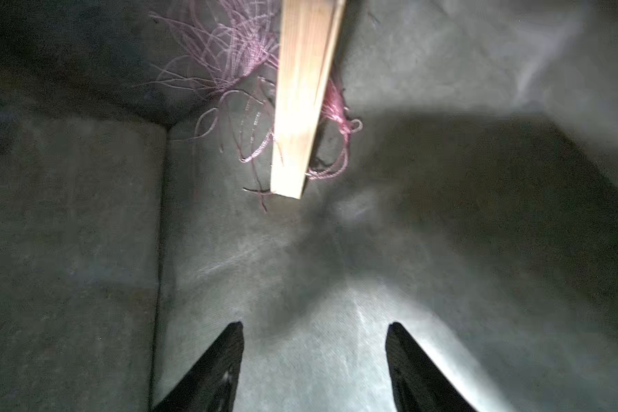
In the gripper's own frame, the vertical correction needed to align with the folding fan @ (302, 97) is 79mm up.
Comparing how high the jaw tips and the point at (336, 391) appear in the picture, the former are higher.
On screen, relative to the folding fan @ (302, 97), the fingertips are lower.
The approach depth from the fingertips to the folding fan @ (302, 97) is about 84mm.
